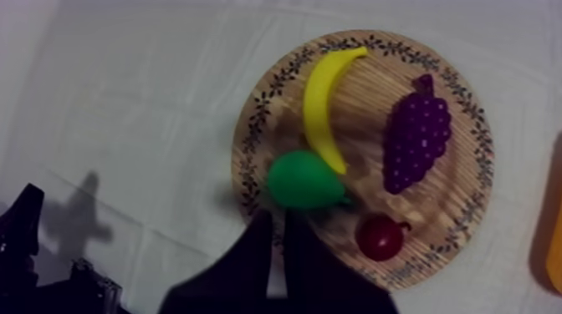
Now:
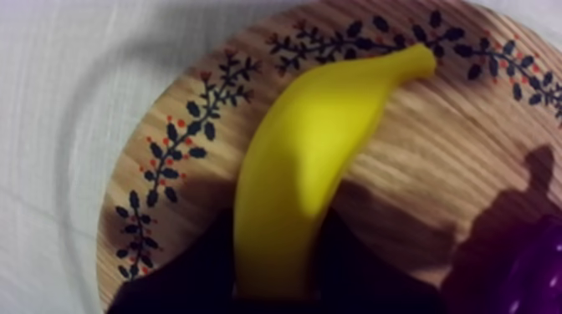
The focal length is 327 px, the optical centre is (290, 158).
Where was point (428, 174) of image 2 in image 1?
[371, 87]
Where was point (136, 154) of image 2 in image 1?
[267, 78]
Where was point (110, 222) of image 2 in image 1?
[249, 105]
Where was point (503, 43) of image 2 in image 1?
[396, 43]
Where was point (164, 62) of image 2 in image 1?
[278, 51]
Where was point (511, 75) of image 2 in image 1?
[400, 53]
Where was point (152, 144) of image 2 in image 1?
[274, 75]
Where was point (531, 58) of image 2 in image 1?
[409, 47]
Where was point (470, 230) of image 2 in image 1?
[391, 109]
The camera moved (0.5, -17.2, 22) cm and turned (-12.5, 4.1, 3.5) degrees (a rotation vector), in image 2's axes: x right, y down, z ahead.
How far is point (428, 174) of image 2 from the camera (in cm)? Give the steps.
In image 1: (371, 87)
Lens distortion: too large to triangulate
Depth by eye ≈ 12.5 cm
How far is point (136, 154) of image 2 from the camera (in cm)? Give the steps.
In image 1: (267, 78)
Lens distortion: too large to triangulate
Depth by eye ≈ 13.1 cm
